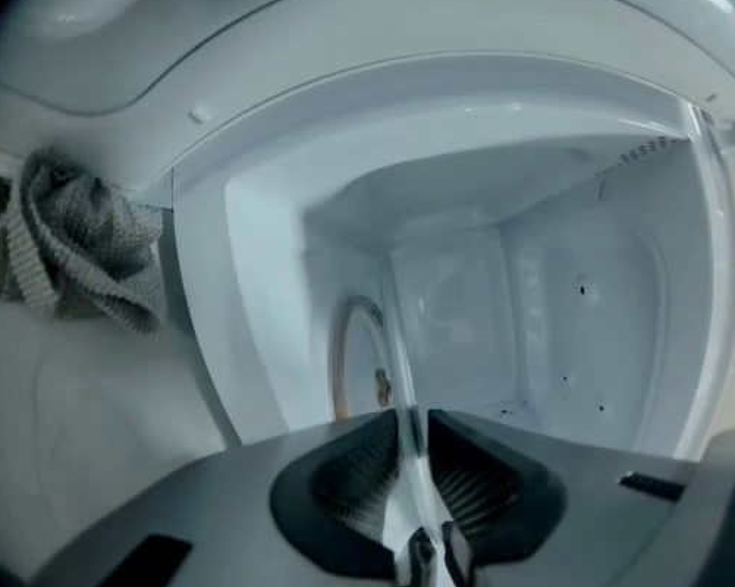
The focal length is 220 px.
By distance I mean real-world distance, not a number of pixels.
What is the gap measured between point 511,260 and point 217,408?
12.72 inches

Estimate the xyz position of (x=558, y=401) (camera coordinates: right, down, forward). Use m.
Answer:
(0.226, 0.132, 0.188)

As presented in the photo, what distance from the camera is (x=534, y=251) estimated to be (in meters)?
0.206

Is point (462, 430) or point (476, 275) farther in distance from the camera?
point (476, 275)

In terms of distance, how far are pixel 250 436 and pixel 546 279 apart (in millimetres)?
281

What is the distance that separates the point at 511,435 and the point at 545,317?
0.219 m

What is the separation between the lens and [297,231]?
96 millimetres

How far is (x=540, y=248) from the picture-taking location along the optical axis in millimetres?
195

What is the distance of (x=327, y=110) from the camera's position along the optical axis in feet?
0.153

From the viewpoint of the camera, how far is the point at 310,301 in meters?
0.102

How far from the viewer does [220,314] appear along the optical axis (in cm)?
6.3

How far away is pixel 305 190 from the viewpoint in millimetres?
79

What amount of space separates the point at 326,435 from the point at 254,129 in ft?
0.325

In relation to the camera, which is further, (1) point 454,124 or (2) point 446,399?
(2) point 446,399

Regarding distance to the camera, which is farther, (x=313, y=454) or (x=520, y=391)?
(x=520, y=391)

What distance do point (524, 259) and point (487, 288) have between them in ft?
0.218

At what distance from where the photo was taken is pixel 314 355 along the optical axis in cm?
9.8

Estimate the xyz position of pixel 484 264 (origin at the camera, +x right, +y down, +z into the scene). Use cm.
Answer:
(16.0, -4.1, 27.6)

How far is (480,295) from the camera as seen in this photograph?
281 mm

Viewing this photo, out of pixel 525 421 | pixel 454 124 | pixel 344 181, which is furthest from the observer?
pixel 525 421

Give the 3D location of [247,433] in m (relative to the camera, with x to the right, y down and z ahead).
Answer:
(-0.045, 0.049, 0.068)

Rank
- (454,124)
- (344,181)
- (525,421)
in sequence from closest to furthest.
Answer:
1. (454,124)
2. (344,181)
3. (525,421)

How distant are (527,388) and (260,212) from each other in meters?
0.364
